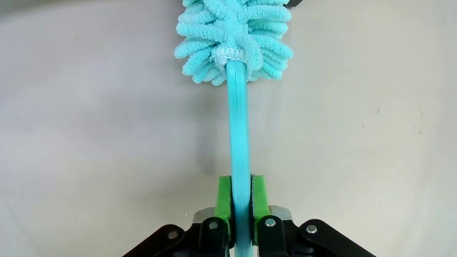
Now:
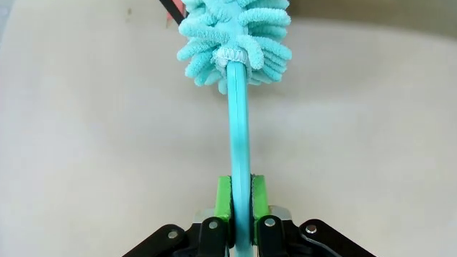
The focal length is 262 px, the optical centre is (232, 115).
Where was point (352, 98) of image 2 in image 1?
[47, 85]
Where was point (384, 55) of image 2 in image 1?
[87, 28]
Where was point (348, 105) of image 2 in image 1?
[43, 94]
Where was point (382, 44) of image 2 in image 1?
[87, 14]
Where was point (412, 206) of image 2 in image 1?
[135, 204]
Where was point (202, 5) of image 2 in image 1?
moved
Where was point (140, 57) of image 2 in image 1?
out of view
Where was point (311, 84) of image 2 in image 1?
[13, 76]
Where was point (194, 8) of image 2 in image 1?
moved
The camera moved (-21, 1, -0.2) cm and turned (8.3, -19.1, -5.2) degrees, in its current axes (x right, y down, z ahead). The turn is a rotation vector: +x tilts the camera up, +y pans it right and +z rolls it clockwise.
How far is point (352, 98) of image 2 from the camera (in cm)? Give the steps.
Same point in image 1: (47, 85)
Lens distortion: too large to triangulate
Depth ≈ 24.1 cm
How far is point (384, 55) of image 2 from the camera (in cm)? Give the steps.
Same point in image 1: (87, 28)
Lens distortion: too large to triangulate
Depth ≈ 24.1 cm
